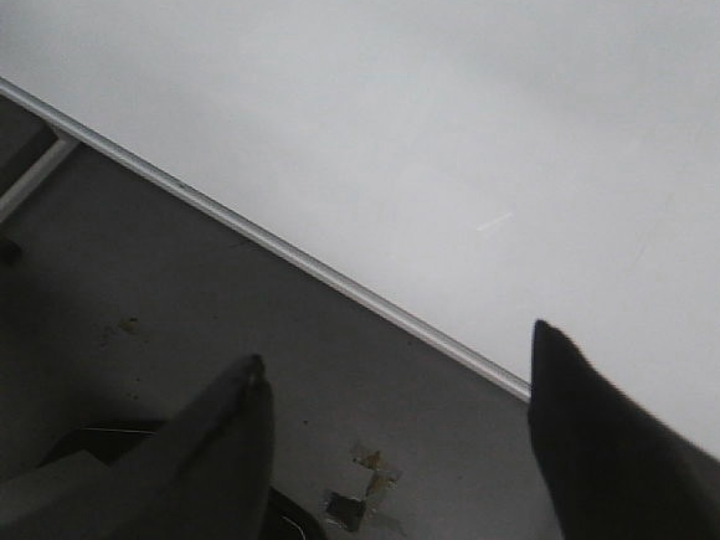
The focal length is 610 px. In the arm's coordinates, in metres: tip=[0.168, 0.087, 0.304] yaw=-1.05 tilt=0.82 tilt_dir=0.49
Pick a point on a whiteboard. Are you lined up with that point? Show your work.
Whiteboard: at (559, 92)
Spot straight below the gripper: (387, 522)
Offset right in the picture ≈ 0.101 m
Offset up in the picture ≈ 0.210 m
Picture right, in the arm's axes = (cos(yaw), sin(yaw)) = (cos(-1.05), sin(-1.05)) = (0.498, -0.867)
Picture up, in the arm's axes = (-sin(yaw), cos(yaw)) = (0.867, 0.498)
Move = offset right × picture right + offset up × picture up = 0.101 × (0.498, -0.867) + 0.210 × (0.867, 0.498) = (0.232, 0.017) m
Target = tip + move = (0.168, 0.087) + (0.232, 0.017) = (0.400, 0.104) m
Distance to move = √(0.232² + 0.017²) = 0.233 m
Lined up (within 0.02 m)? 0.233 ≥ 0.02, so no
